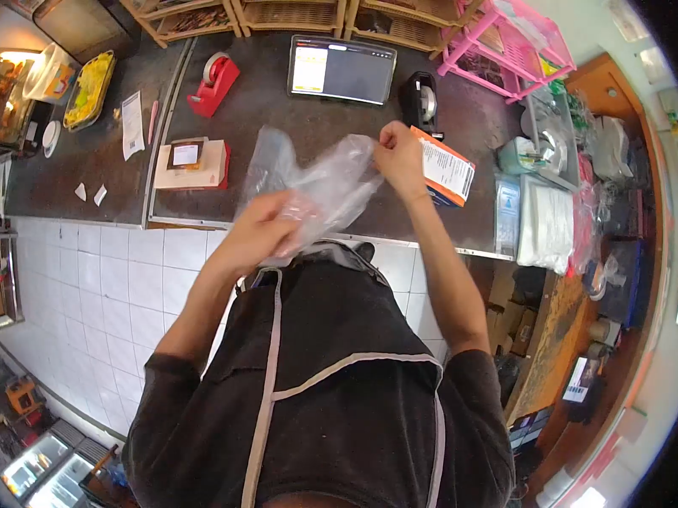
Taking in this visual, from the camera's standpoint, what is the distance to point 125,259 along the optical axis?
4.185 ft

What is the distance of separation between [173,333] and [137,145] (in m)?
0.582

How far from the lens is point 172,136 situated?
539mm

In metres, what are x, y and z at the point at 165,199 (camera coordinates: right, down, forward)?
(-0.447, -0.143, 0.557)

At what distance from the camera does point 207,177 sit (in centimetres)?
51.5

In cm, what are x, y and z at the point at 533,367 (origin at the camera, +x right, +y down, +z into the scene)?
(81.5, 46.3, 77.1)

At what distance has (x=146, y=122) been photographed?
1.700 ft

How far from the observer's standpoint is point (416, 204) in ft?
1.107

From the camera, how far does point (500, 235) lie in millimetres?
658

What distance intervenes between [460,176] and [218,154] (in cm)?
53.0

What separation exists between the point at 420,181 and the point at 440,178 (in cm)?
18.7

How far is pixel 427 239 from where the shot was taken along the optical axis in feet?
1.117

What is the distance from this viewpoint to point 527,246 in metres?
0.650

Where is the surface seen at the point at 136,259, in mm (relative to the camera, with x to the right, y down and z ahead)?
(-1290, 41, 1292)

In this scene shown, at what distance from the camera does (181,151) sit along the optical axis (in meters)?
0.447

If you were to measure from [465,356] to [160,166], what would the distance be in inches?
28.36
